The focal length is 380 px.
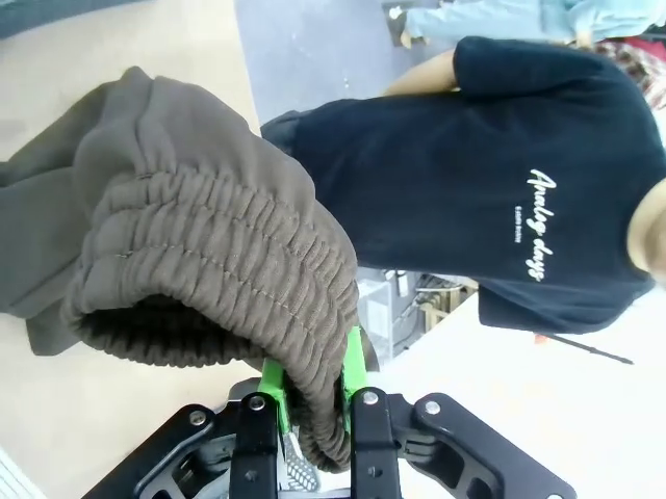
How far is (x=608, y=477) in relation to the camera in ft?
3.77

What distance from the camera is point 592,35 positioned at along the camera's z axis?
1.05 meters

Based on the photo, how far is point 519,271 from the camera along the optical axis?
0.51 metres

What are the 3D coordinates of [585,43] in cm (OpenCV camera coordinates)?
(103.3, -86.6, 111.9)

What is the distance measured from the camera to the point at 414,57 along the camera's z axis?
205.0 cm

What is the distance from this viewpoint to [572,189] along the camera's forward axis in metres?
0.42

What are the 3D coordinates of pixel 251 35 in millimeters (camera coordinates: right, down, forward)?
(-337, -916, 1375)

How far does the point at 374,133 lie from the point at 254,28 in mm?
1151

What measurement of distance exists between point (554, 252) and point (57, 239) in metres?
0.60

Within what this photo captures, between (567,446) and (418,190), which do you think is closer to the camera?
(418,190)

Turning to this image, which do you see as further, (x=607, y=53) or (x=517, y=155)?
(x=607, y=53)

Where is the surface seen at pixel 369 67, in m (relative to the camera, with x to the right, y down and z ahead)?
(0.200, -0.995, 1.830)

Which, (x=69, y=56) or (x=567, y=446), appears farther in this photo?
(x=567, y=446)

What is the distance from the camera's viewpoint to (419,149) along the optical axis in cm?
55.0

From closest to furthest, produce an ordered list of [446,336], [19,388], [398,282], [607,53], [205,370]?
[19,388], [205,370], [446,336], [607,53], [398,282]

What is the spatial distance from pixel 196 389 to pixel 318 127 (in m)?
0.52

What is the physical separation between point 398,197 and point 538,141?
0.776 feet

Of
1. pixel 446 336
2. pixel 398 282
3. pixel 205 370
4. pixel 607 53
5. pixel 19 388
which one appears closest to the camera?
pixel 19 388

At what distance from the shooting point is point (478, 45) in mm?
465

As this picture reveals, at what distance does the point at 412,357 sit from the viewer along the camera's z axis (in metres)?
0.98

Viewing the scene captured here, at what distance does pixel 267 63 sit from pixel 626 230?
1.48 meters

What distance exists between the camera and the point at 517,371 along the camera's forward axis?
5.469 ft

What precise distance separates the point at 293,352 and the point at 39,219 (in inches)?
13.45
